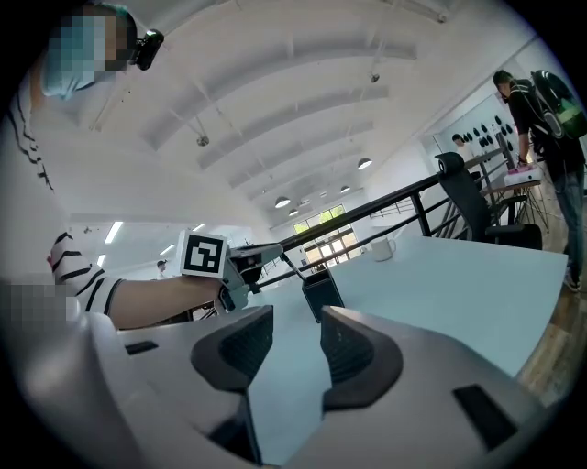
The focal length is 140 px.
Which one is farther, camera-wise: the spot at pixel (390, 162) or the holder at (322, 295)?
spot at pixel (390, 162)
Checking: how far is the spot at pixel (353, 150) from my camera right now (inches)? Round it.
217
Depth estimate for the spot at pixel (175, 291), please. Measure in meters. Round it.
0.16
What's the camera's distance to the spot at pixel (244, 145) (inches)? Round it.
129
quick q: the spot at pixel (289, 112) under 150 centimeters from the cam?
Nope.
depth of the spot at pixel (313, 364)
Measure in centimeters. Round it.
24
